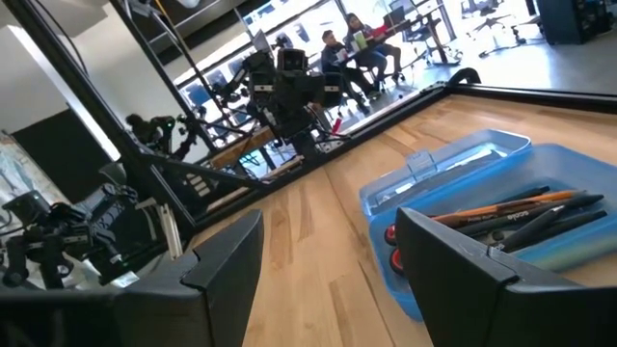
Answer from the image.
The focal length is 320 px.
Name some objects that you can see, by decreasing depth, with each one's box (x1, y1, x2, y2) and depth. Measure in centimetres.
1. black cabinet: [537, 0, 607, 44], 292.7 cm
2. blue plastic pencil case: [369, 145, 617, 321], 32.6 cm
3. black pen: [458, 195, 604, 237], 30.3 cm
4. black pen: [493, 205, 566, 253], 27.8 cm

